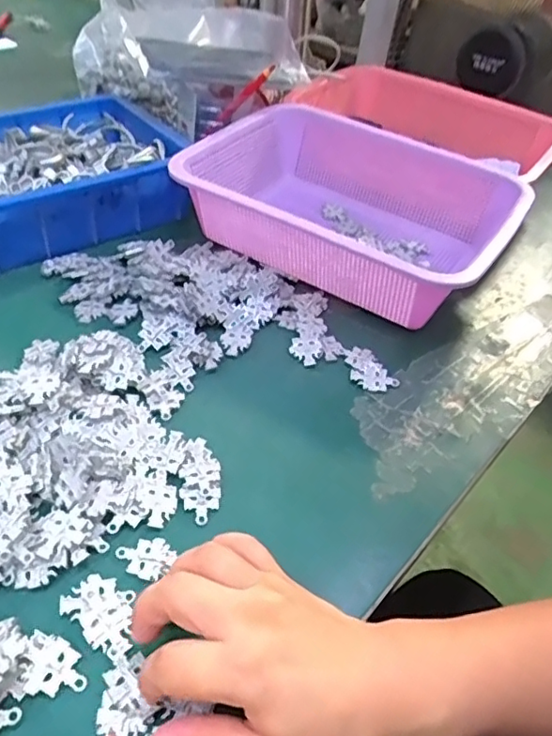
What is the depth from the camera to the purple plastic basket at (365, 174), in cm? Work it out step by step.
Edge pixels: (188, 147), (483, 276)
Real span across the view ~ 31.8 cm
Span in pixels = sqrt((483 - 188)**2 + (276 - 147)**2) = 322 px
Focal length ~ 590 px
Distance = focal length * real span / span in pixels = 590 * 31.8 / 322 = 58.3 cm
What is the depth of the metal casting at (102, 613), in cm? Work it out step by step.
Edge pixels: (73, 588), (131, 649)
Real span across the view ~ 4.5 cm
Span in pixels = sqrt((131 - 73)**2 + (649 - 588)**2) = 84 px
Distance = focal length * real span / span in pixels = 590 * 4.5 / 84 = 31.6 cm
